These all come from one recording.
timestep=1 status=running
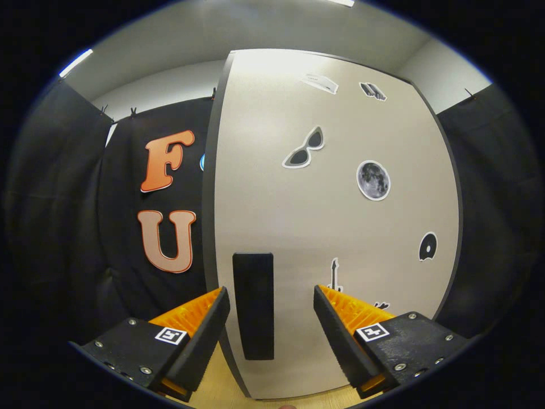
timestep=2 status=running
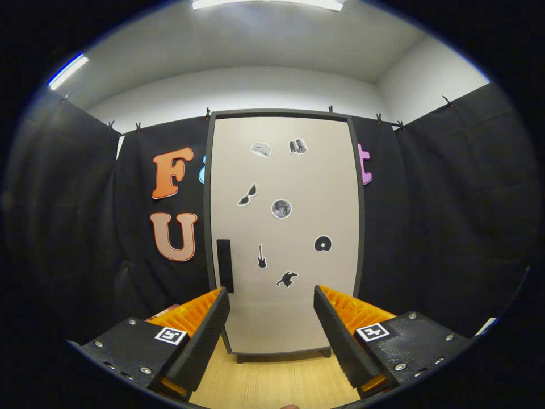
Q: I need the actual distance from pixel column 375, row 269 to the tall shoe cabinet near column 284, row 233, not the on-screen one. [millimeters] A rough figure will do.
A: 935
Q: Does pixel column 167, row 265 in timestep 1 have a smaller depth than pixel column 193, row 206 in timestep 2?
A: yes
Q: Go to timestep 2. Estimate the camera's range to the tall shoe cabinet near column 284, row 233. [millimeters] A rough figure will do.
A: 412
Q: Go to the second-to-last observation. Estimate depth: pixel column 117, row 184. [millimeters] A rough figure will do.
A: 653
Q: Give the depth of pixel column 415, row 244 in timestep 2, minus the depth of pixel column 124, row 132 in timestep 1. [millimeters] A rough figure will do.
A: 170
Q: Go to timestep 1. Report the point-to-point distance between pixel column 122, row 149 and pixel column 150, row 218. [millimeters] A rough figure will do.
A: 471
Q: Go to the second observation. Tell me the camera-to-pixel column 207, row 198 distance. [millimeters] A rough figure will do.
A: 421
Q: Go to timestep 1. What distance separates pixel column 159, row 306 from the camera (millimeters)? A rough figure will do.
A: 606
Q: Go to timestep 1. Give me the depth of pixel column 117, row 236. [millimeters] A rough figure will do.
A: 613
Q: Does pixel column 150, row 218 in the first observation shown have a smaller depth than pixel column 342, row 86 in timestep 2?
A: yes
